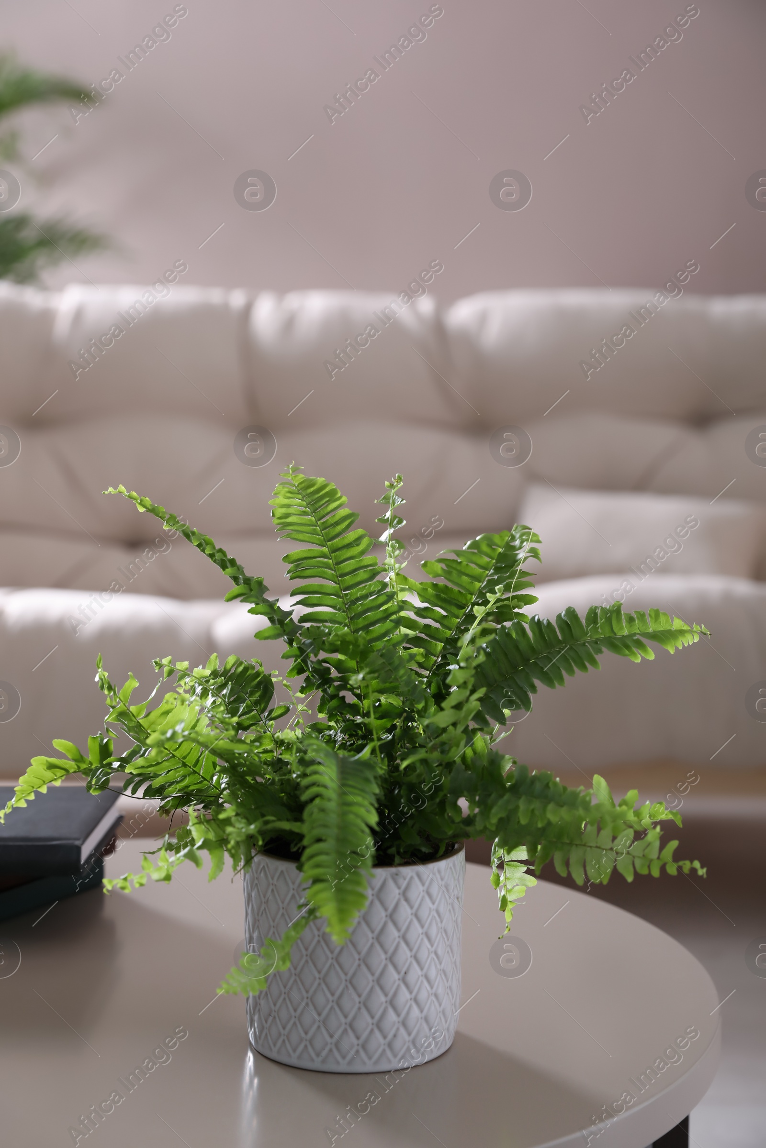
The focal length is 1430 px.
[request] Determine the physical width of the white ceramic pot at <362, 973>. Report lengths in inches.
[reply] Around 5.5 in
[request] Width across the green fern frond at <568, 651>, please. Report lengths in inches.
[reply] Around 1.5 in
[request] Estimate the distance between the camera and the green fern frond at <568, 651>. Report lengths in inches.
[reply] Around 34.8 in
